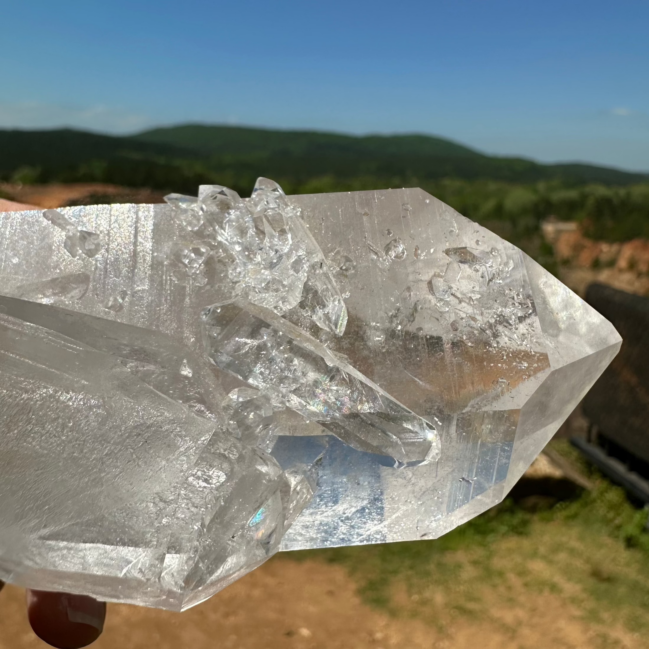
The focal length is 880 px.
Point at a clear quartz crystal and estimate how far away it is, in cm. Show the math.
Pixel: (315, 382)
Opposite edges: (202, 314), (436, 458)
Size in pixels = √((436 - 202)² + (458 - 314)²) = 275 px
True size ≈ 5.1 cm
Distance = focal length · true size / size in pixels = 880 · 5.1 / 275 = 16.3 cm
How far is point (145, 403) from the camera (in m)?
0.160
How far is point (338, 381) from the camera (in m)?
0.163
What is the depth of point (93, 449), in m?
0.159
